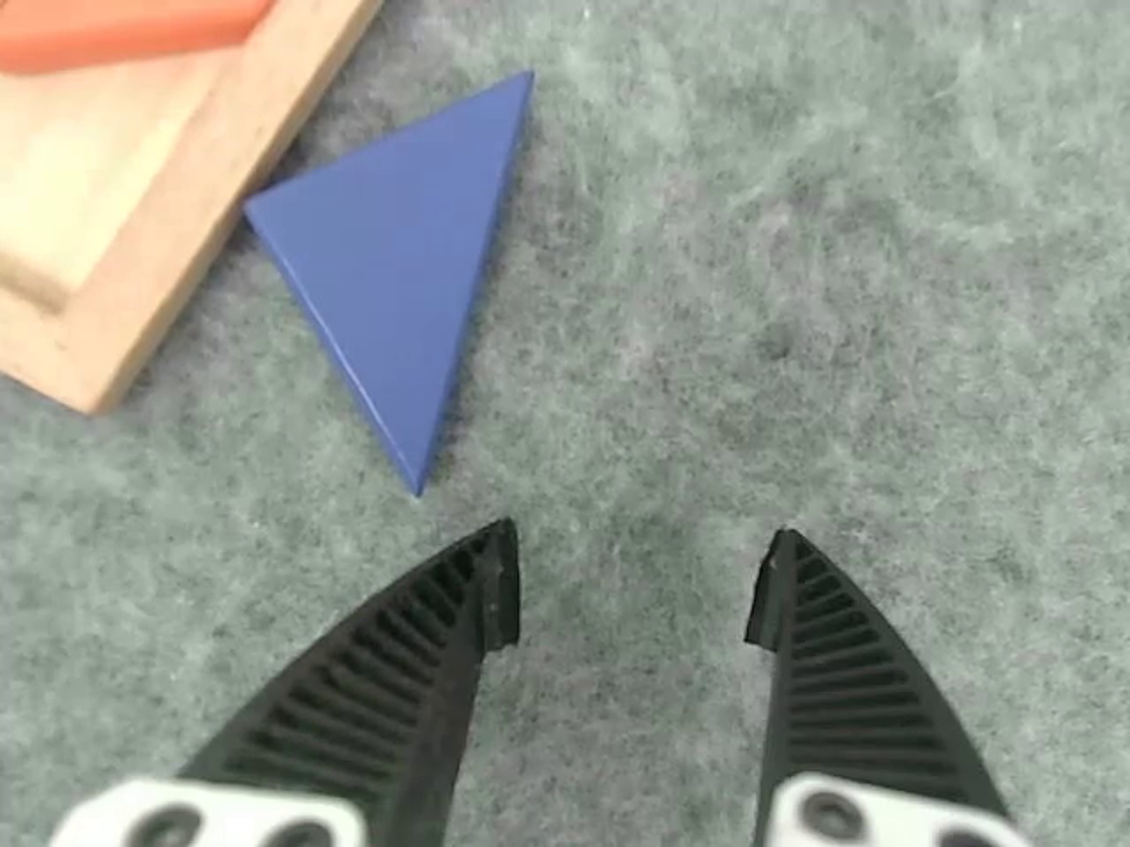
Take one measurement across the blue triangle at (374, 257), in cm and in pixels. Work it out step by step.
Real span ≈ 3.2 cm
Opposite edges: (254, 225), (477, 285)
Span in pixels = sqrt((477 - 254)^2 + (285 - 225)^2) = 231 px
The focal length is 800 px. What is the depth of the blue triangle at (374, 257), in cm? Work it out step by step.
Distance from the camera = focal length * real span / span in pixels = 800 * 3.2 / 231 = 11.1 cm
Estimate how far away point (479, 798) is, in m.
0.129
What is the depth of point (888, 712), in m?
0.096
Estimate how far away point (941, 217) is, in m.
0.145
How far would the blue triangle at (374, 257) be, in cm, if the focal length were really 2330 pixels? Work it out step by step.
Distance from the camera = focal length * real span / span in pixels = 2330 * 3.2 / 231 = 32.3 cm
